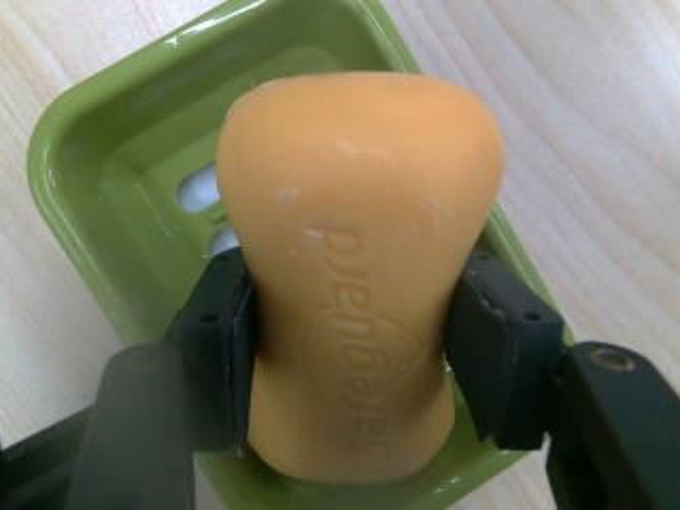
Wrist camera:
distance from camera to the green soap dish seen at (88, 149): 10.7 centimeters
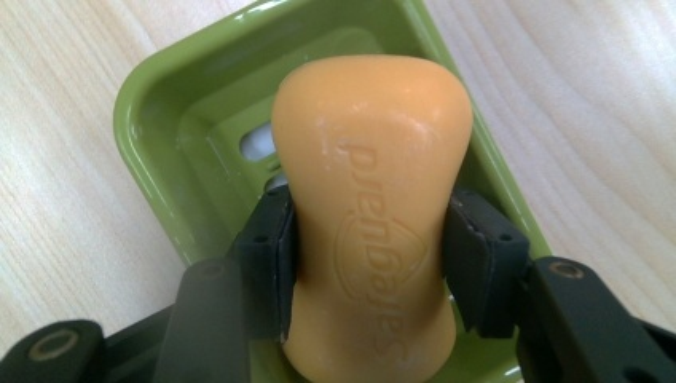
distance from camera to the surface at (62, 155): 12.4 centimeters
